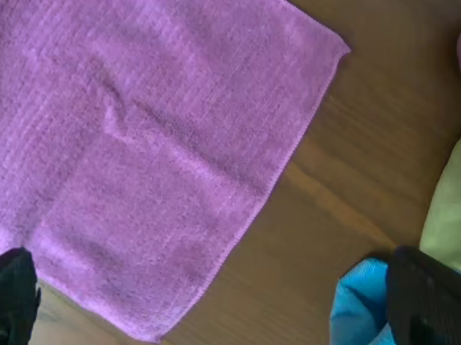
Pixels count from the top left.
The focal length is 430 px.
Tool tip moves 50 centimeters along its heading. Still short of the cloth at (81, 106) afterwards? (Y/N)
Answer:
N.
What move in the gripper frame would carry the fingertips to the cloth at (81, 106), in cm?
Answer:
In the end effector's own frame, reaching the cloth at (81, 106) takes a move of 9.9 centimeters to the left, 5.7 centimeters down and 24.0 centimeters forward.
